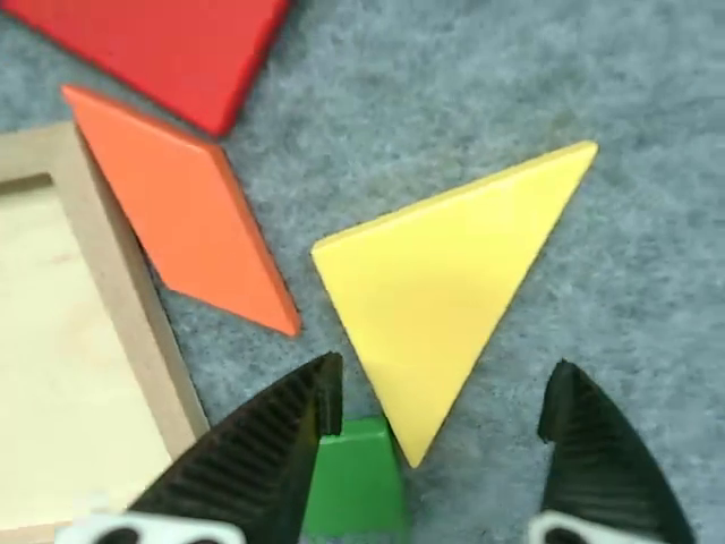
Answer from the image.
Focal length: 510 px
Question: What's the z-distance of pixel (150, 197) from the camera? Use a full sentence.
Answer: From the viewpoint of this photo, pixel (150, 197) is 0.121 metres away.

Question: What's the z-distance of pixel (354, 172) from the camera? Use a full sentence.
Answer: From the viewpoint of this photo, pixel (354, 172) is 0.122 metres away.

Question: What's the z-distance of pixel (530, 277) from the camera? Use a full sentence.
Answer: From the viewpoint of this photo, pixel (530, 277) is 0.129 metres away.

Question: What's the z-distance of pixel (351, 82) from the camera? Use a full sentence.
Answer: From the viewpoint of this photo, pixel (351, 82) is 0.115 metres away.

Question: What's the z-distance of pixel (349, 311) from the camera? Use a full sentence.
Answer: From the viewpoint of this photo, pixel (349, 311) is 0.127 metres away.

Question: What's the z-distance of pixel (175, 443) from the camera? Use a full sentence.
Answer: From the viewpoint of this photo, pixel (175, 443) is 0.143 metres away.

